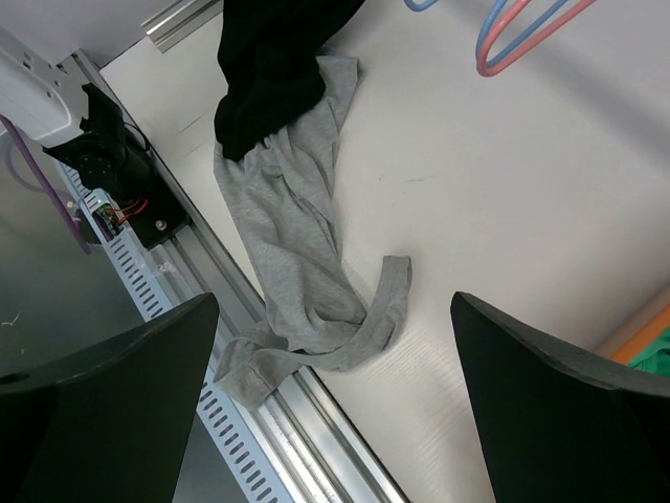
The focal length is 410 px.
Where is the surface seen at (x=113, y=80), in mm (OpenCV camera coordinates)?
(-355, -281, 644)

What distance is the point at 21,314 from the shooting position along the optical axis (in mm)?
531

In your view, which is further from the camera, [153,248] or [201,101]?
[201,101]

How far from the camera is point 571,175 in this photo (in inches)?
18.28

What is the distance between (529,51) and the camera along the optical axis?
0.526 metres

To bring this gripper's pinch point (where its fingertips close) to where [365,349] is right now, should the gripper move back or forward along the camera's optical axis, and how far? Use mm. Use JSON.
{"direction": "forward", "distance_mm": 261}

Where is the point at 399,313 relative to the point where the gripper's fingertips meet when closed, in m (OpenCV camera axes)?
(0.067, 0.041, 0.274)

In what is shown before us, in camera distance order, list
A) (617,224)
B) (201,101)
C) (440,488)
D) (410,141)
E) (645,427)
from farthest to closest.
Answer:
(201,101), (410,141), (617,224), (440,488), (645,427)

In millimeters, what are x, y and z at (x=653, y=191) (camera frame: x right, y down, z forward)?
(348, -72, 443)

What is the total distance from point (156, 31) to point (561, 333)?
2.251ft

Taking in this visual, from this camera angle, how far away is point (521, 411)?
0.095 m

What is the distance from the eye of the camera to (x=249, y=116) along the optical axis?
0.482m

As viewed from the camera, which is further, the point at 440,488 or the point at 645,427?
the point at 440,488

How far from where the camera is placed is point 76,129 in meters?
0.409

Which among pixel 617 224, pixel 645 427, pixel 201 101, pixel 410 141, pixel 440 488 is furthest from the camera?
pixel 201 101

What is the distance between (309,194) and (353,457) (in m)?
0.287

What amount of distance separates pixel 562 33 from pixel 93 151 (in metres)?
0.590

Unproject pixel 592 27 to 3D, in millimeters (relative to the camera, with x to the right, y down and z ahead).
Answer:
(329, -295, 521)

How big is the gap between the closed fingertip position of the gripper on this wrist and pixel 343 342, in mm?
267

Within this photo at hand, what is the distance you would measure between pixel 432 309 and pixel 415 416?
4.40 inches

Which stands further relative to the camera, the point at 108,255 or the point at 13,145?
the point at 13,145

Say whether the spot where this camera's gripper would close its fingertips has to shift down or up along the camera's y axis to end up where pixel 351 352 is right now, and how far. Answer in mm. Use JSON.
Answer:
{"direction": "down", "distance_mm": 77}

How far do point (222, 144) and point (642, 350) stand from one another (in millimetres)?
486

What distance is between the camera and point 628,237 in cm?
43.2

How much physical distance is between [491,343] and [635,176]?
46.0 centimetres

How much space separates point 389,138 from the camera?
1.708 feet

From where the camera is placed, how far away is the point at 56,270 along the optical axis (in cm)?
54.5
